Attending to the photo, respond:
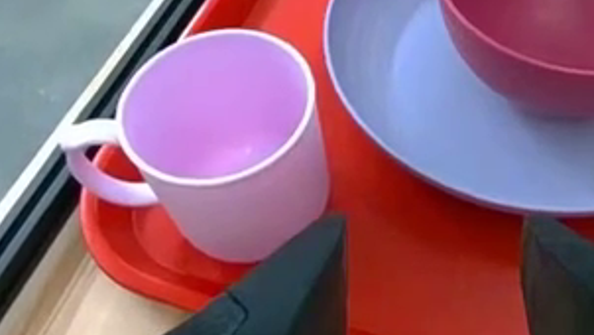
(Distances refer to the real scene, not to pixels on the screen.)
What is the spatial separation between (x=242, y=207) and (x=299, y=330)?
0.685ft

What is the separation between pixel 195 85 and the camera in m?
0.314

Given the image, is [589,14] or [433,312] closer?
[433,312]

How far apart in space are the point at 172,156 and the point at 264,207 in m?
0.059

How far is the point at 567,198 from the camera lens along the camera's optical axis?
0.314m

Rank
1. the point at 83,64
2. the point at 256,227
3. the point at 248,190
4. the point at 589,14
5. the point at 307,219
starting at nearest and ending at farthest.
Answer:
1. the point at 248,190
2. the point at 256,227
3. the point at 307,219
4. the point at 589,14
5. the point at 83,64

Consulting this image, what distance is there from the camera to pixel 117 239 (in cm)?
34.4

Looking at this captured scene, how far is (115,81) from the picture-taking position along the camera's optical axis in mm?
405

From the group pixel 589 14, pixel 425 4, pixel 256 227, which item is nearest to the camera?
pixel 256 227

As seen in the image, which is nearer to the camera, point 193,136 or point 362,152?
point 193,136

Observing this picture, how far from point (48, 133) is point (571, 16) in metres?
1.425

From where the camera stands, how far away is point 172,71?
0.304m

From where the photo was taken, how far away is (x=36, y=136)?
1.580m

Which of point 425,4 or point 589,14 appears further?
point 425,4

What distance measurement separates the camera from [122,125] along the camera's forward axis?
0.923 feet

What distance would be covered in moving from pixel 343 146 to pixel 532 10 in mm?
142

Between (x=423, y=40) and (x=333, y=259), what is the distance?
1.086 feet

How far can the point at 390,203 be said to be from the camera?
34.3 cm

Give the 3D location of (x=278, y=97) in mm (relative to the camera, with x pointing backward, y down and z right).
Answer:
(-316, -34, -8)

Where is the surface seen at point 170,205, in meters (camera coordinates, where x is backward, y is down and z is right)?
(-0.292, 0.017, -0.054)

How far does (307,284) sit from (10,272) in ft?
1.013

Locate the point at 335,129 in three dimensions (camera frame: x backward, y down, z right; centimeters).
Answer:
(-37.7, -2.3, 2.4)

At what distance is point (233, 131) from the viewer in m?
0.336
